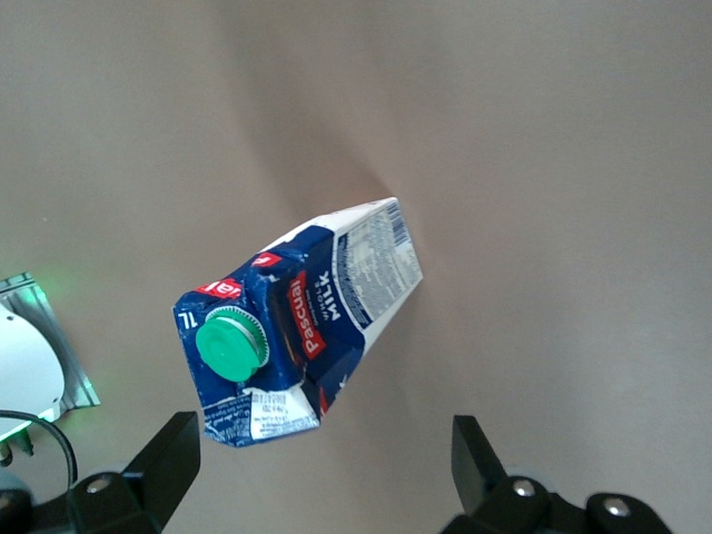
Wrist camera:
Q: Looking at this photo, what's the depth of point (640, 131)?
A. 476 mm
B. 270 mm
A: B. 270 mm
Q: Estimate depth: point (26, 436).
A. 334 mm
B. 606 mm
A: B. 606 mm
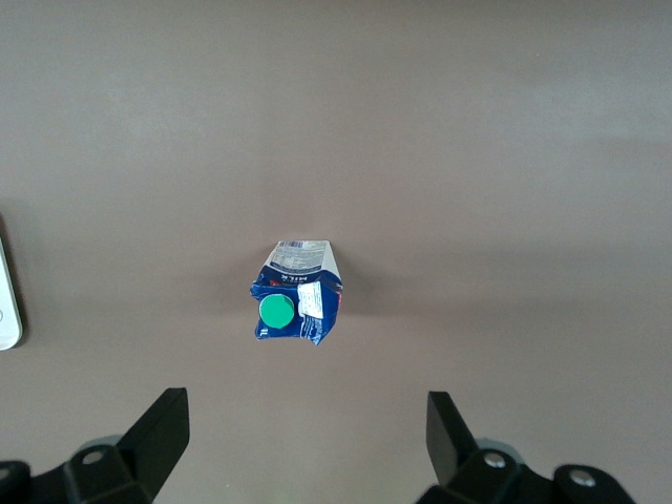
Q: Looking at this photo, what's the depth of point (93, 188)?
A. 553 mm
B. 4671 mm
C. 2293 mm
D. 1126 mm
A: A. 553 mm
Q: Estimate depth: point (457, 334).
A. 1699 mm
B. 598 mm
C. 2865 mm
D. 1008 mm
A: B. 598 mm
